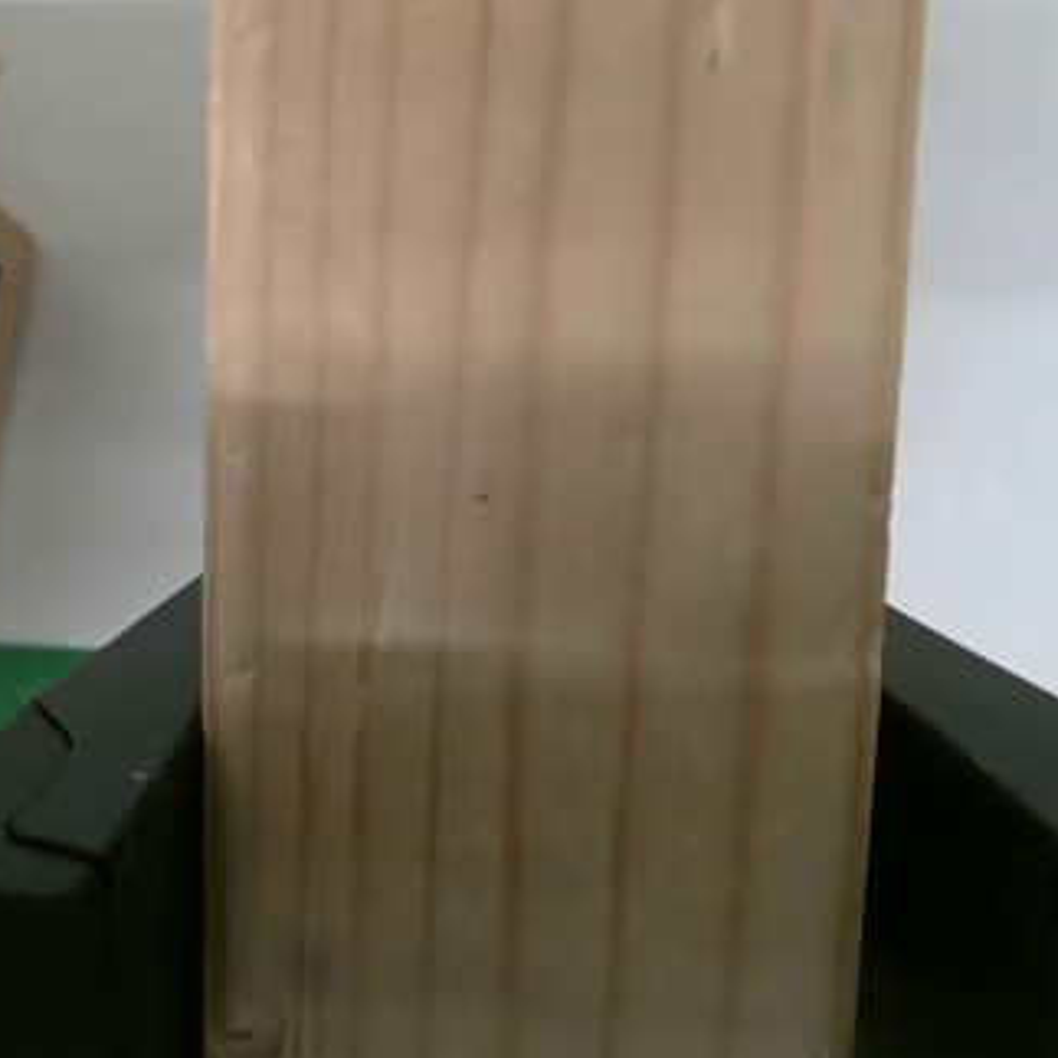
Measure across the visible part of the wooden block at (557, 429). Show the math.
Real size ~ 3.8 cm
Opposite edges: (213, 422), (891, 436)
Apparent size = sqrt((891 - 213)**2 + (436 - 422)**2) = 678 px
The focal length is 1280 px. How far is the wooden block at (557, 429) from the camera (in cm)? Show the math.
Depth = focal length * real size / apparent size = 1280 * 3.8 / 678 = 7.2 cm
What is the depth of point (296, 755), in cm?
7.4
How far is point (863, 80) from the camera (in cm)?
6.9
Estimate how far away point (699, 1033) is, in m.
0.07
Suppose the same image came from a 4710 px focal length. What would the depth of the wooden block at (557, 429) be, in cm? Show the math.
Depth = focal length * real size / apparent size = 4710 * 3.8 / 678 = 26.4 cm
